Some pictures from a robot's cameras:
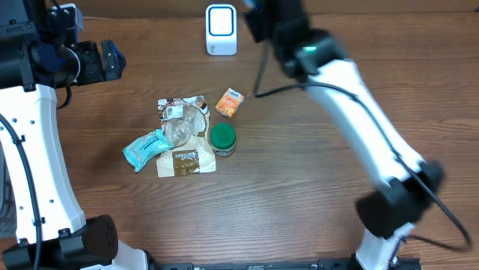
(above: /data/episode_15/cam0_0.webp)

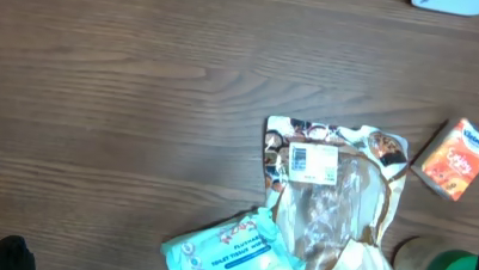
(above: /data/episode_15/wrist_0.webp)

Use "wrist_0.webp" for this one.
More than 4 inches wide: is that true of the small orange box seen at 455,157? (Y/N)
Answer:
N
